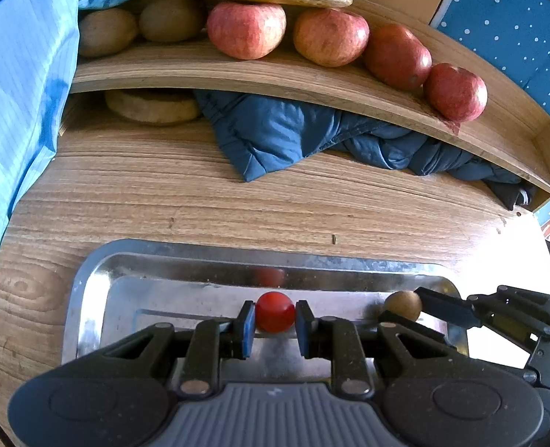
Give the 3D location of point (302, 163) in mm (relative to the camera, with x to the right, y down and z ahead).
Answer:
(25, -54, 242)

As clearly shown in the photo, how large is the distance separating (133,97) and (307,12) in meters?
0.172

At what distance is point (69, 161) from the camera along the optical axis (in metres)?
0.199

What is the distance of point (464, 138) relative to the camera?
0.220 meters

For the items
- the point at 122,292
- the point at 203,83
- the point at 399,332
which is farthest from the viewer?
the point at 203,83

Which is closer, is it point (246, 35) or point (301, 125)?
point (246, 35)

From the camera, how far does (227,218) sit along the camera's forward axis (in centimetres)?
20.2

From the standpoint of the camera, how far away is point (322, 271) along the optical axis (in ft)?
0.586

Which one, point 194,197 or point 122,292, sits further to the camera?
point 194,197

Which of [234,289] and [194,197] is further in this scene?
[194,197]

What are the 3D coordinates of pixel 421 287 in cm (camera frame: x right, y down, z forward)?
(10.9, 4.6, 17.8)

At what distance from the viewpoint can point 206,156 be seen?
22.7 cm

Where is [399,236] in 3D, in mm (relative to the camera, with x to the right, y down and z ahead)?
(110, 10, 224)

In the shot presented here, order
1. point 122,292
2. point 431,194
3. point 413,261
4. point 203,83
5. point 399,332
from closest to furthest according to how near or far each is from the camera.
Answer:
point 399,332
point 122,292
point 203,83
point 413,261
point 431,194

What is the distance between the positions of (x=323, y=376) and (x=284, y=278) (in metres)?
0.072

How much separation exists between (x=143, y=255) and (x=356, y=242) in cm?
15.9

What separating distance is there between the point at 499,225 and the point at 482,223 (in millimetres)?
44

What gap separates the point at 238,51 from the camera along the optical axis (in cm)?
18.3

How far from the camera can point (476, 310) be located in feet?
0.430

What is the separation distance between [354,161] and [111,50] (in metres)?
0.257

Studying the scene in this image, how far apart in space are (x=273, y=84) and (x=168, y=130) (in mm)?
110

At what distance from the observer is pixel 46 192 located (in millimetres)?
180

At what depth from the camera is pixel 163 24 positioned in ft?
0.576
